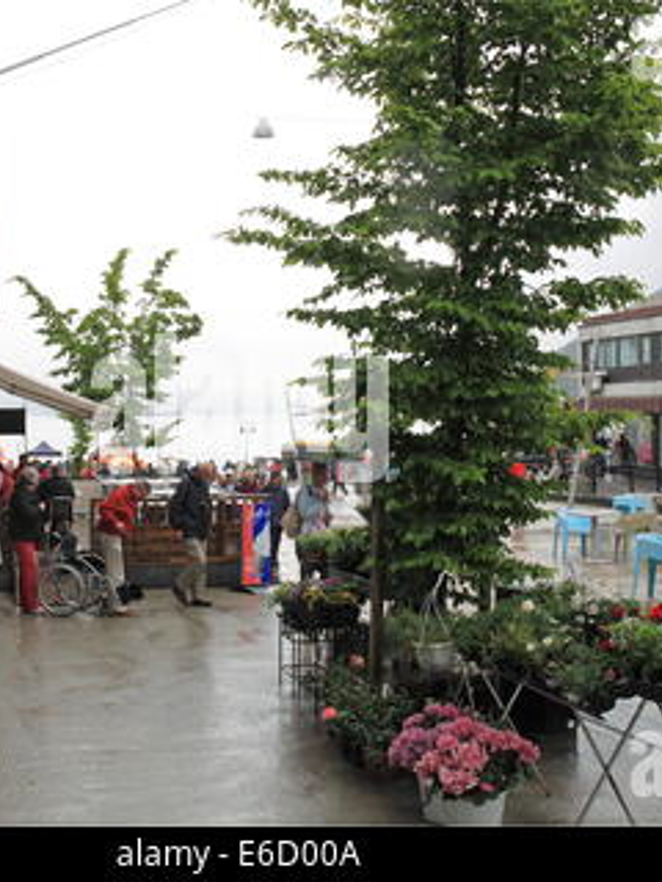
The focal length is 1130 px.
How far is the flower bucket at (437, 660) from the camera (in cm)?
678.5
